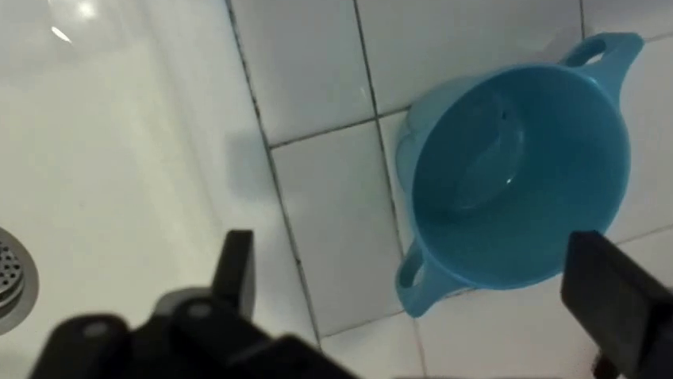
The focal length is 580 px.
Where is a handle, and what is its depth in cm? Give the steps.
Location: (617, 47)
Edge pixels: (592, 78), (624, 33)
Span in pixels = √((624 - 592)² + (78 - 33)²) = 55 px
Real span ≈ 2.2 cm
Distance = focal length × real span / span in pixels = 580 × 2.2 / 55 = 23.2 cm
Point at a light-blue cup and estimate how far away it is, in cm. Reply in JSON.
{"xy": [514, 140], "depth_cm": 29.5}
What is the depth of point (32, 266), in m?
0.485
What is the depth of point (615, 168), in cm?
24.4
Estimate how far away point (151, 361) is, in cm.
11.1
